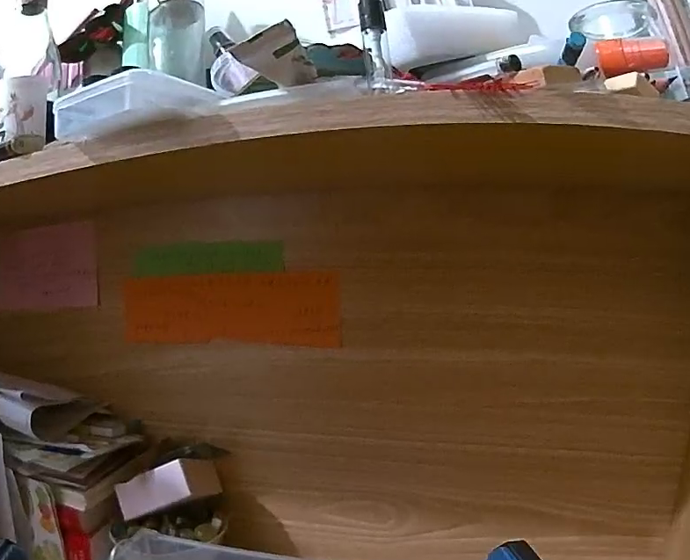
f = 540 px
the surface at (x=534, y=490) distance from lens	17 in
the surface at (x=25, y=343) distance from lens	20 in
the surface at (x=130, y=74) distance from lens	8 in
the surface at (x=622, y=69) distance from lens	9 in
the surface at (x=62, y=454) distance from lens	15 in
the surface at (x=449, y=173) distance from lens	14 in
